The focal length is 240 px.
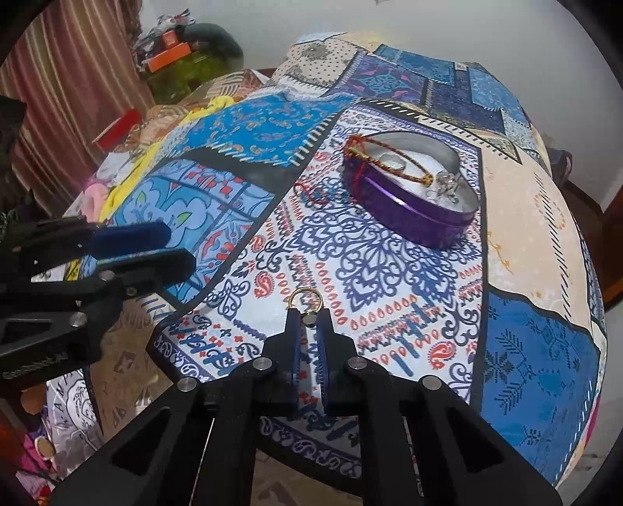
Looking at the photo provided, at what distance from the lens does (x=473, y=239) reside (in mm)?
150

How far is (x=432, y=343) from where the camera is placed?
0.348 feet

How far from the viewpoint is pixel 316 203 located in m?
0.171

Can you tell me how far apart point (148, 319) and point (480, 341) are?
7.87 inches

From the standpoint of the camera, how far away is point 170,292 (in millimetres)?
150

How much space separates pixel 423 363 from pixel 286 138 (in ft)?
0.810

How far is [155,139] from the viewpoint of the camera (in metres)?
0.658

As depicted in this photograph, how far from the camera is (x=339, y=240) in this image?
15.0 centimetres

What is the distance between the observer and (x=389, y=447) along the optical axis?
42 mm

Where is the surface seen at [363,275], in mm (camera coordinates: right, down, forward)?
(34, 11, 135)

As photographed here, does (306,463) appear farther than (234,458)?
Yes

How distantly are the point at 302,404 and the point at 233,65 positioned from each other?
2.007m

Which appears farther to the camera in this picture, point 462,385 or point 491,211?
point 491,211

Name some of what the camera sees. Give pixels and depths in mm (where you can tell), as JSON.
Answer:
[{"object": "purple heart-shaped tin", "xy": [413, 210], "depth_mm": 131}, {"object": "patchwork bedspread", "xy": [389, 273], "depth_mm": 133}, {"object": "gold ring", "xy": [305, 299]}]

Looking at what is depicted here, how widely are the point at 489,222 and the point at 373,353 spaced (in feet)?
0.502

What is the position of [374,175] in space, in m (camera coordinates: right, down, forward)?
(0.045, -0.051, 0.141)

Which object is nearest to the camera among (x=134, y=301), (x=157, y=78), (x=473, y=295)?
(x=473, y=295)

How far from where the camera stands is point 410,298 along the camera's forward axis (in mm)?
123
